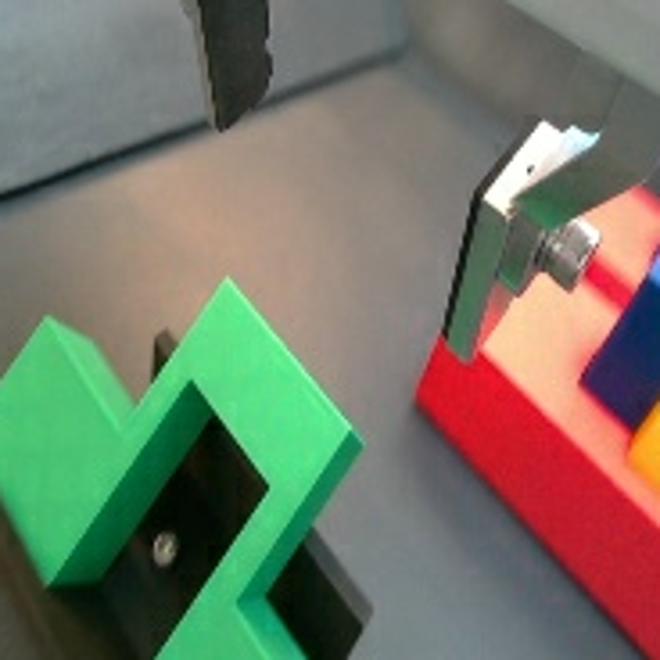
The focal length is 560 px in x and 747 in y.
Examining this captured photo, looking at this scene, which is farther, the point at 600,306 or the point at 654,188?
the point at 654,188

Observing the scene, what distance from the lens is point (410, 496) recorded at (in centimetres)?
28.7

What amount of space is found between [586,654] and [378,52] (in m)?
0.433

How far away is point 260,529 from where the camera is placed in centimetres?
17.6

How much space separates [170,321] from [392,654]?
17.0 centimetres

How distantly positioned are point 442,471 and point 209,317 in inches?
6.26

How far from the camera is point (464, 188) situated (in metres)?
0.468

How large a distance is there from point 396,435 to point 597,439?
0.322 ft

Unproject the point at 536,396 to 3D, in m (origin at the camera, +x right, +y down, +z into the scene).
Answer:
(0.098, 0.024, 0.270)

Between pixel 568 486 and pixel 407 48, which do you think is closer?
pixel 568 486

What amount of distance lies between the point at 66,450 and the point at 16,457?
0.021 m

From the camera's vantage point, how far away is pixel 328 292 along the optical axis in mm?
354

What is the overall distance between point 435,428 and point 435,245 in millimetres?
131

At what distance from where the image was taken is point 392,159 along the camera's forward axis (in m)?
0.463

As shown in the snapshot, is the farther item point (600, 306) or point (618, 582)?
point (600, 306)

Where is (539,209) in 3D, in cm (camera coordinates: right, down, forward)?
(3.9, -1.7, 10.4)

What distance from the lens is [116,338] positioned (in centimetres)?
28.9

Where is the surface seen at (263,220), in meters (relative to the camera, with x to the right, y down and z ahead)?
(-0.045, -0.055, 0.374)

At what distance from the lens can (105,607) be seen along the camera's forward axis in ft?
0.684

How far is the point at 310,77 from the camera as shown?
483mm

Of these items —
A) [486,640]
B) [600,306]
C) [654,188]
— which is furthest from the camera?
[654,188]

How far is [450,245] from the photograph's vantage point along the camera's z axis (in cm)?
41.6

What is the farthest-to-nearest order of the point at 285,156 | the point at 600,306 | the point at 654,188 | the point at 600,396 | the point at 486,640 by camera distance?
the point at 654,188 → the point at 285,156 → the point at 600,306 → the point at 600,396 → the point at 486,640
